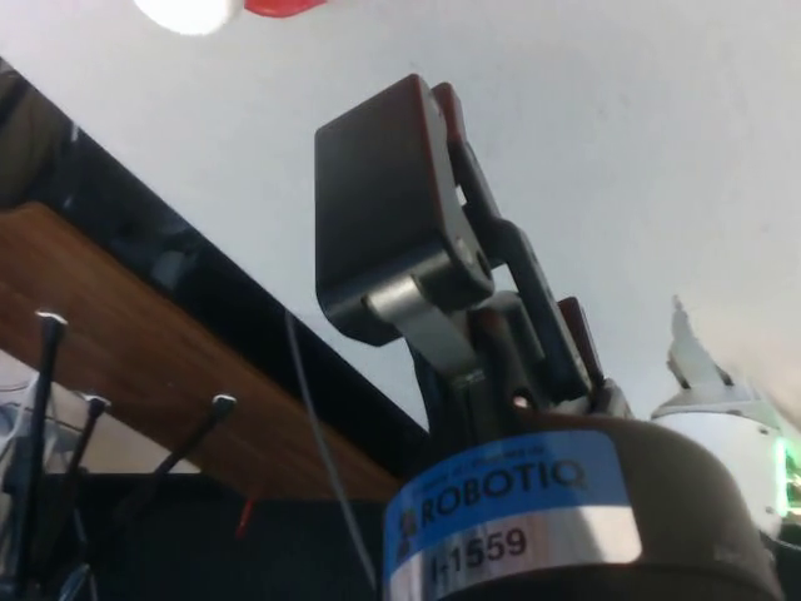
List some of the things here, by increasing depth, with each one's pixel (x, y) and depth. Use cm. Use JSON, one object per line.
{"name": "white round object", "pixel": [752, 451], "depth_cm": 73.0}
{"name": "black antenna", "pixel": [29, 450], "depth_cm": 99.8}
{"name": "brown wooden board", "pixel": [160, 372], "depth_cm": 107.0}
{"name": "black antenna", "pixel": [63, 506], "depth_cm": 108.7}

